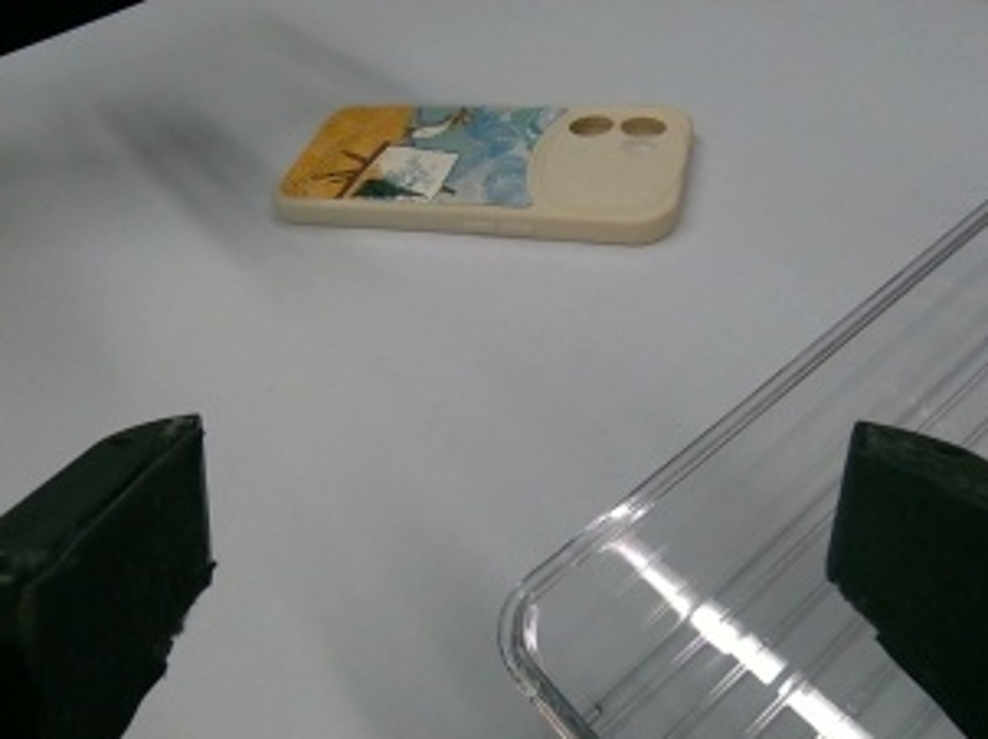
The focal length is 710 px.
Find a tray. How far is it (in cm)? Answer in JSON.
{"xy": [701, 665], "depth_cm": 16.4}
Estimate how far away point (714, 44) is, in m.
0.334
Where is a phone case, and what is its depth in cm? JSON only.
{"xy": [551, 171], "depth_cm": 28.1}
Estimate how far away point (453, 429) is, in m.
0.220
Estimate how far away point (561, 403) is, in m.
0.219
